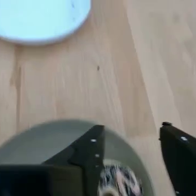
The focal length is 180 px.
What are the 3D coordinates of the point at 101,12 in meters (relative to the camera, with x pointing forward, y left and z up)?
(0.333, -0.007, 0.161)

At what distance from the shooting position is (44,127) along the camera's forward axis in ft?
0.721

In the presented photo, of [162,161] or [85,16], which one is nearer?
[162,161]

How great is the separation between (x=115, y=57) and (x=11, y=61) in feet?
0.510

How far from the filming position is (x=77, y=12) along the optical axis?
0.317 metres

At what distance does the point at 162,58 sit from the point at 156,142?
0.155m

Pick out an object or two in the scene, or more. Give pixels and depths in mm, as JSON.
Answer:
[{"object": "sprinkled donut", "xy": [117, 182], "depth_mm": 190}]

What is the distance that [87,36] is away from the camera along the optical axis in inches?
11.97

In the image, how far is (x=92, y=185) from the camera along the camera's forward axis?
75 millimetres

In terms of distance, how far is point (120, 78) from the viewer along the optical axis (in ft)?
0.920

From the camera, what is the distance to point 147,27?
1.105ft

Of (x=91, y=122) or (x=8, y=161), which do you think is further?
(x=91, y=122)

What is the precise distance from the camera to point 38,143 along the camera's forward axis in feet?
0.704

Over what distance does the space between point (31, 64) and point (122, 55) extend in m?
0.142

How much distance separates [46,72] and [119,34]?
0.482 feet

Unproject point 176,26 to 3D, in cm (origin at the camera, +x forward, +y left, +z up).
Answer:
(35.3, -16.4, 14.9)

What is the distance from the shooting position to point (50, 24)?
299 millimetres

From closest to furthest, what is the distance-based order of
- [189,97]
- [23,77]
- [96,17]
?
[23,77], [189,97], [96,17]
